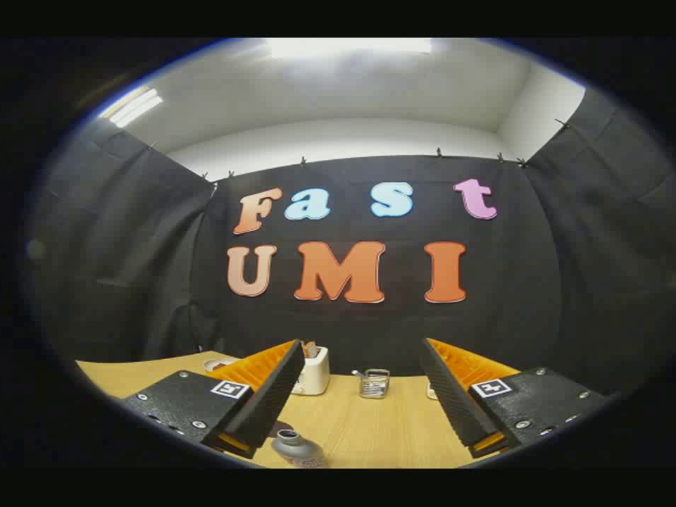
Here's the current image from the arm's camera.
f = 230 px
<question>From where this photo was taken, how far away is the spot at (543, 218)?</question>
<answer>About 67.7 centimetres.</answer>
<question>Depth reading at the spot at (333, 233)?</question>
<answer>It's 90.2 centimetres away.</answer>
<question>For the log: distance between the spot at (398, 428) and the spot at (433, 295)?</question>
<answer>Roughly 53.6 centimetres in a straight line.</answer>
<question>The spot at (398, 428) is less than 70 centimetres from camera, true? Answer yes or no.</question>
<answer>yes</answer>
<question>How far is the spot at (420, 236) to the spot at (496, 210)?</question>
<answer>Estimated: 36.4 centimetres.</answer>
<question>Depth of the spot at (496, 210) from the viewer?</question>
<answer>It's roughly 77.3 centimetres from the lens.</answer>
